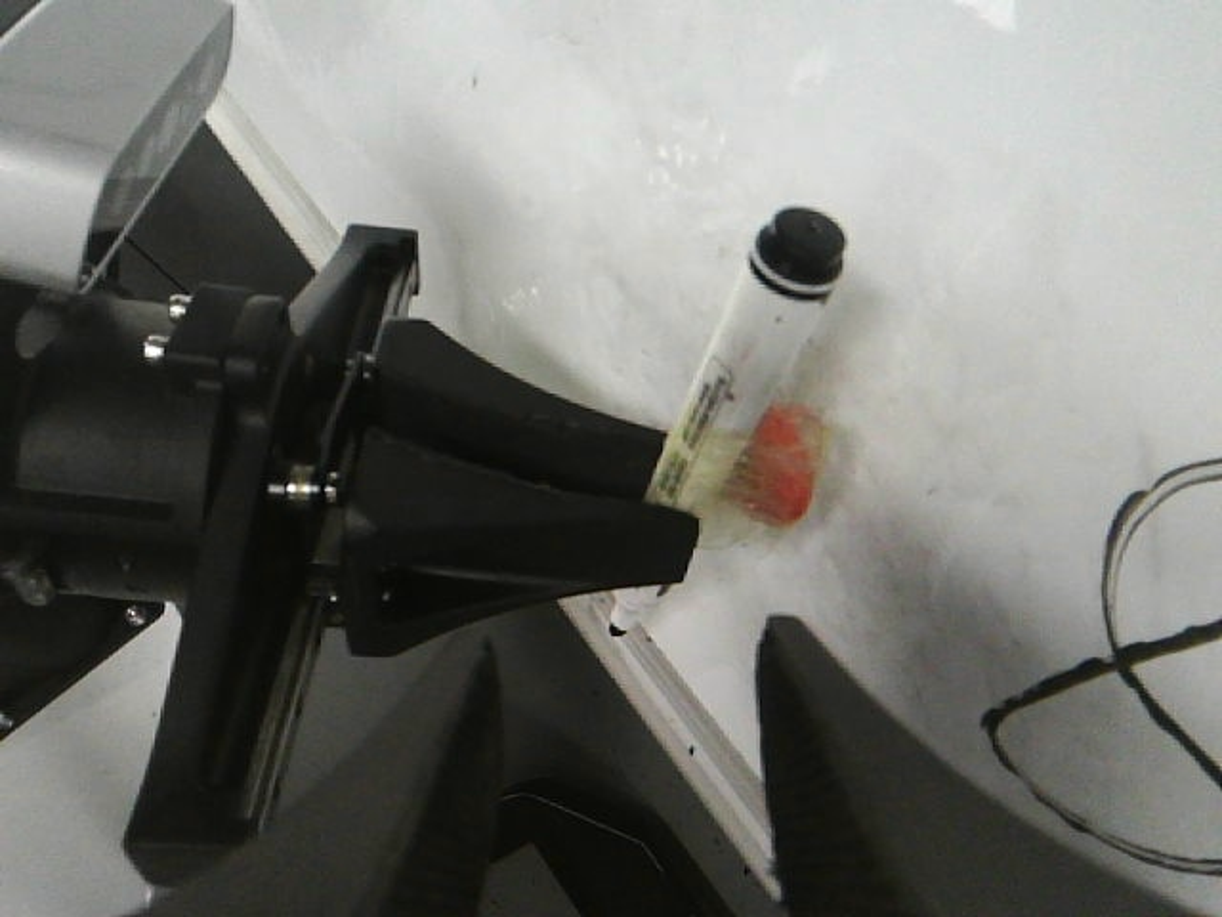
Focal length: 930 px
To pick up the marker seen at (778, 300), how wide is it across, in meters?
Best guess: 0.016 m.

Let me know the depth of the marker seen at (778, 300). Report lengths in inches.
It's about 6.4 in away.

